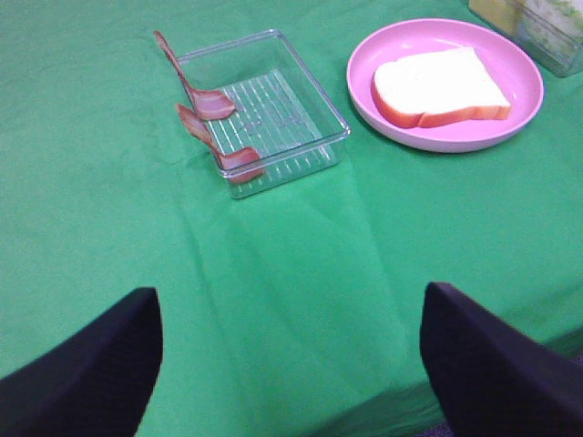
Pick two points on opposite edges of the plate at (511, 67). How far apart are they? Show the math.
Actual span ≈ 20.6 cm
Edges: (347, 72), (542, 99)
Apparent span = √((542 − 347)² + (99 − 72)²) = 197 px
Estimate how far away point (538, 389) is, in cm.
7.1
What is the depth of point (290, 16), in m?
0.641
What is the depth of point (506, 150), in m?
0.472
